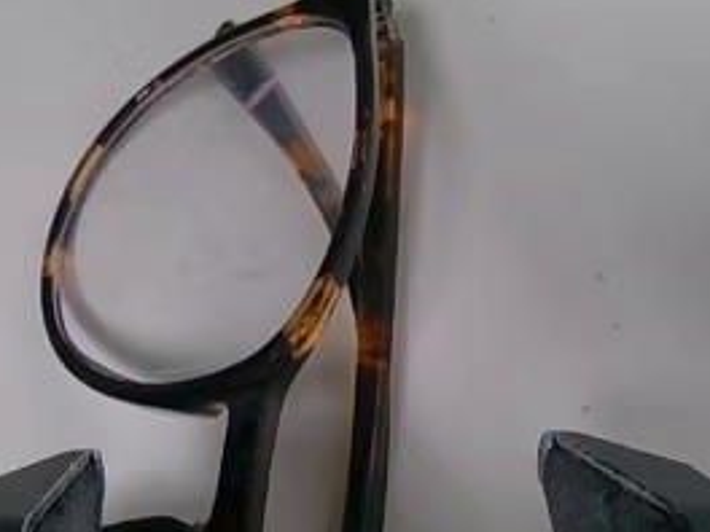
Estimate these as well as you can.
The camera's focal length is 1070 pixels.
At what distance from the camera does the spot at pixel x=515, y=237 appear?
Approx. 0.138 m.
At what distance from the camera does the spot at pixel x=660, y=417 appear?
Approx. 0.129 m.
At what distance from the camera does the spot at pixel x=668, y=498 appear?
Approx. 0.081 m.
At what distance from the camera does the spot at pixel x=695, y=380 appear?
Approx. 0.131 m.
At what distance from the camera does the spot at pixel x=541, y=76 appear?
Approx. 0.148 m.
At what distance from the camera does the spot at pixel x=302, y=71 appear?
Approx. 0.146 m.
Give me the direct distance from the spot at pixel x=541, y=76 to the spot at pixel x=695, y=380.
Approx. 0.045 m.
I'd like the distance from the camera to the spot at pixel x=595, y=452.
Approx. 0.100 m.
